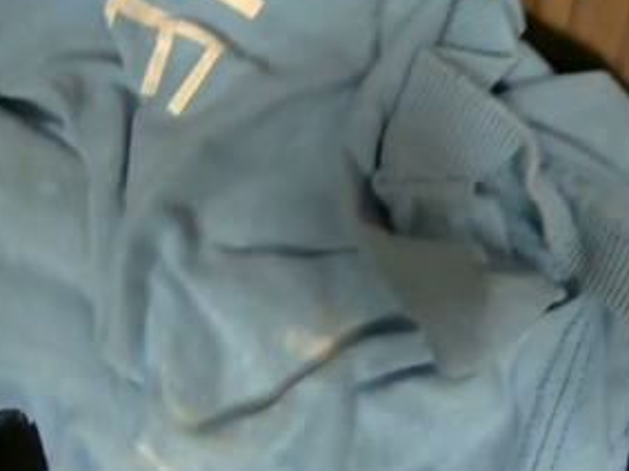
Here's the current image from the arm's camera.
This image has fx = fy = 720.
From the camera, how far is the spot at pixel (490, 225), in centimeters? 15.6 cm
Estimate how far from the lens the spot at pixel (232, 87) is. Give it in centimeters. 16.2 cm
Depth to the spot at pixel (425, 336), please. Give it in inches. 6.2 in
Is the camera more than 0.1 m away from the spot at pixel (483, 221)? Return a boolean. true
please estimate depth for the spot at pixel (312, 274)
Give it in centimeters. 16.9 cm
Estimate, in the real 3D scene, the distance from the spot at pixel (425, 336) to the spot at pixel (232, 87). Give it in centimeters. 7.0 cm
